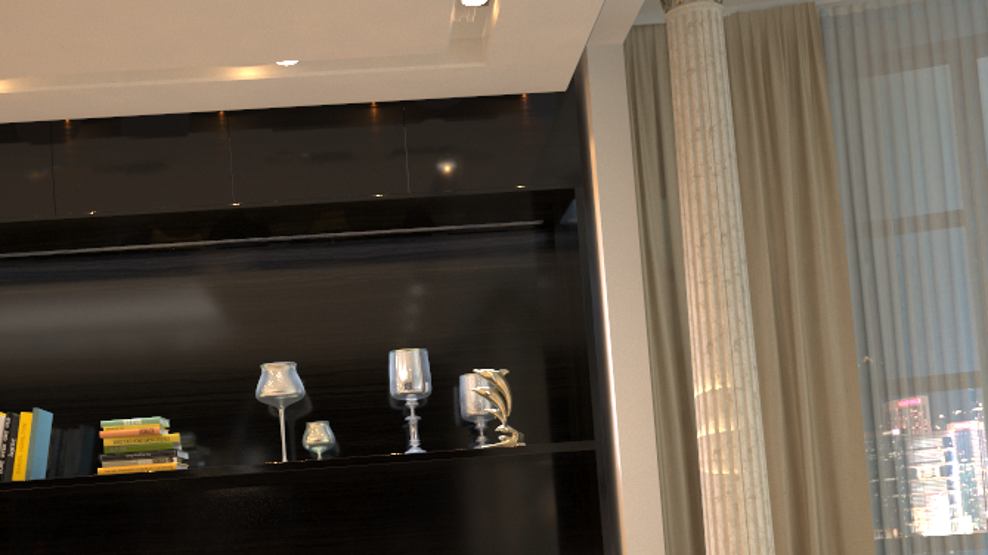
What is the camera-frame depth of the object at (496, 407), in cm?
476.2
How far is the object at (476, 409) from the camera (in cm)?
500.6
